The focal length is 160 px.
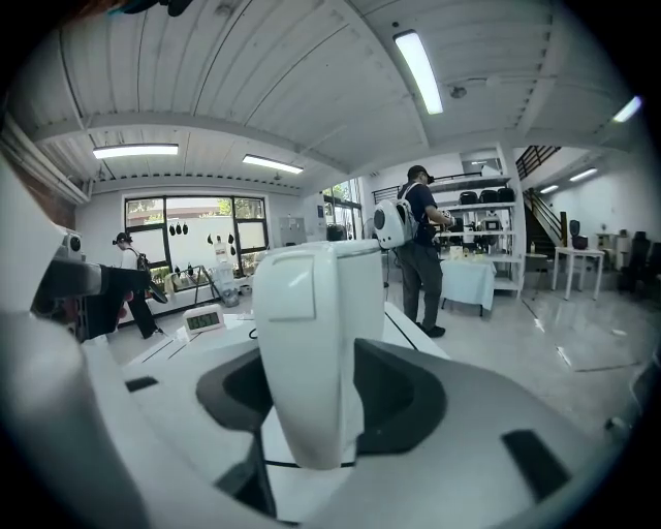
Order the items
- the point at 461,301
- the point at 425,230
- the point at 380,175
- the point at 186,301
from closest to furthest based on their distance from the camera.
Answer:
the point at 425,230
the point at 461,301
the point at 186,301
the point at 380,175

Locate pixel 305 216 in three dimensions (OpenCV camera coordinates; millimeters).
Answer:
(-566, -1557, 4912)

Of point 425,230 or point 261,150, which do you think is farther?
point 261,150

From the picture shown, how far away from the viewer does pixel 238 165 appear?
272.1cm

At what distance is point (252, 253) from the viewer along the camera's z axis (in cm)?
410.4

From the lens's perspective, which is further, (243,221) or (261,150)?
(243,221)

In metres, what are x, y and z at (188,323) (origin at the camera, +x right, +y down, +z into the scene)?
(-0.440, 0.195, 0.401)

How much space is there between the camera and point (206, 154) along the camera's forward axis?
6.657 ft

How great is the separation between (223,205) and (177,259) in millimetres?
1746

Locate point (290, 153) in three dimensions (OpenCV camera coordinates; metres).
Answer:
(-0.566, -1.977, 2.410)

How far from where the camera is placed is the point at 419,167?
1215mm

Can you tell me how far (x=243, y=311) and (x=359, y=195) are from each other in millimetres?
5672

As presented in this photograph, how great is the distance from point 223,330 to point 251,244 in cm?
403.5

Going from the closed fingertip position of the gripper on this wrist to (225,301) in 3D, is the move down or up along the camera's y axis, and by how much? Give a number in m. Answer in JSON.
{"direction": "down", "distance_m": 0.696}

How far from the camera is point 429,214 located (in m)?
1.062

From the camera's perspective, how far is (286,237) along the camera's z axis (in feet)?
13.207

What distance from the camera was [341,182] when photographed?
3.717 meters

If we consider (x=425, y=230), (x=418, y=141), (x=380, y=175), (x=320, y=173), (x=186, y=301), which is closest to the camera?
(x=425, y=230)

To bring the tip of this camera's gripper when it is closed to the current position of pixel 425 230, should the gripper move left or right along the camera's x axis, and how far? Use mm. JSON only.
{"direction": "right", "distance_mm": 842}

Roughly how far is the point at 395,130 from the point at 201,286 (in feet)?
16.149

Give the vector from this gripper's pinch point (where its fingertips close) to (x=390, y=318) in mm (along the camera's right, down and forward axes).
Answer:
(218, 115, 340)

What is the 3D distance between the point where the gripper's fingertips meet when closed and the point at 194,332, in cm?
55.0

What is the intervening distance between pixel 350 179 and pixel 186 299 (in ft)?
15.550

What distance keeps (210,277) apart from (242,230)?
1.475 m

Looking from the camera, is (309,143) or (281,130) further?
(309,143)

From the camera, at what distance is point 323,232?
554.8 centimetres

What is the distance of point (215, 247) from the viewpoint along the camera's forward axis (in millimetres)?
3020
